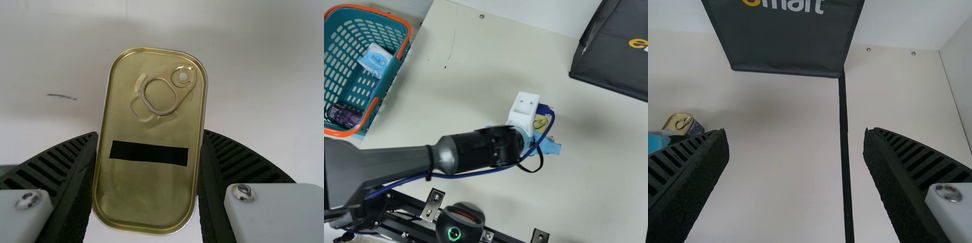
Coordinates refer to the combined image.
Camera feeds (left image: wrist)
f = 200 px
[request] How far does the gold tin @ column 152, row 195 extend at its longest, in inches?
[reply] 4.1
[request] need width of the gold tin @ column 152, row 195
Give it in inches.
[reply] 2.3
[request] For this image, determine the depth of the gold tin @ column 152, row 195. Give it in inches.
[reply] 4.3
